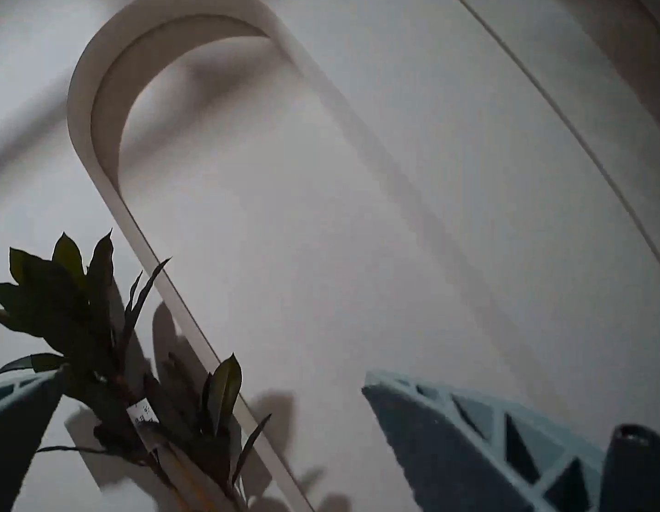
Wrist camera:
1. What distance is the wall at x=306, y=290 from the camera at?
about 1.51 m
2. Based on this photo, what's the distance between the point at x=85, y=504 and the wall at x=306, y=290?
about 1.09 m
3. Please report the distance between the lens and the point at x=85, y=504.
about 1.37 m
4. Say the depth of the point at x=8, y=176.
about 1.31 m
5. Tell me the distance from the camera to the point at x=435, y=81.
about 1.40 m
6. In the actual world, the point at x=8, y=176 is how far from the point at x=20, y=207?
about 0.12 m
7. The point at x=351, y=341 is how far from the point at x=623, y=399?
about 0.83 m
